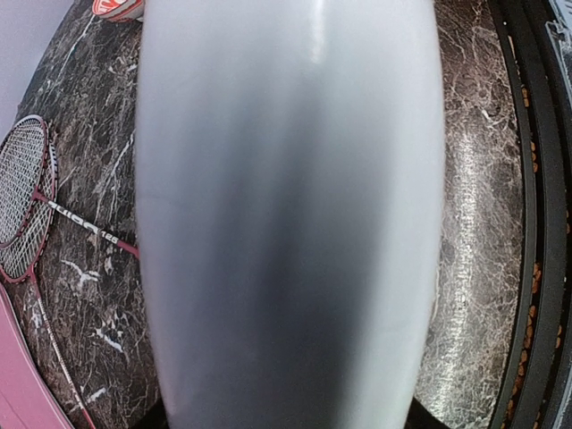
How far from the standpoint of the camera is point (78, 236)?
0.272 m

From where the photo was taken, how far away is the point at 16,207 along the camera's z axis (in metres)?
0.322

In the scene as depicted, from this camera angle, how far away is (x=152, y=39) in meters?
0.045

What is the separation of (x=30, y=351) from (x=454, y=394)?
43.5 cm

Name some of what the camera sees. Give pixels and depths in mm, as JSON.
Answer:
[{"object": "tube", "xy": [286, 223], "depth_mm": 47}]

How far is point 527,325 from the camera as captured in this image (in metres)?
0.150

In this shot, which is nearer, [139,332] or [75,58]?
[139,332]

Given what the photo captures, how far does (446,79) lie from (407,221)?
21.2 centimetres

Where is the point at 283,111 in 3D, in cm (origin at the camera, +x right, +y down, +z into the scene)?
(0.1, -1.5, 4.3)

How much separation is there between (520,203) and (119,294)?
1.071 ft

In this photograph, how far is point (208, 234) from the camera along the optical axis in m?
0.048

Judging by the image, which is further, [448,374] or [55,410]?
[55,410]

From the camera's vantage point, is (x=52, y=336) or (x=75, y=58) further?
(x=75, y=58)

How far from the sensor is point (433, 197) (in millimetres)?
49

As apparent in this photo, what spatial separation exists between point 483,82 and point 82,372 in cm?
44.8

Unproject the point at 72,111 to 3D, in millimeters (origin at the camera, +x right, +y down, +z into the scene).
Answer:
(-269, -136, 323)

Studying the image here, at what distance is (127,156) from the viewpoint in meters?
0.270

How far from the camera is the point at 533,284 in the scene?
153 mm
